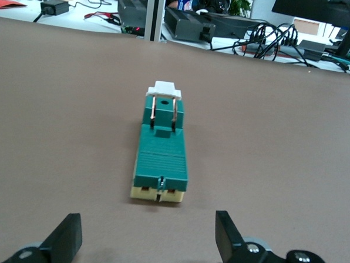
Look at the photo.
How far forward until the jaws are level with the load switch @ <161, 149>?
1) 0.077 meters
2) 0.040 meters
2) 0.040 meters
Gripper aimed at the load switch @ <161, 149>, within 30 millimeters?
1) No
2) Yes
1) No
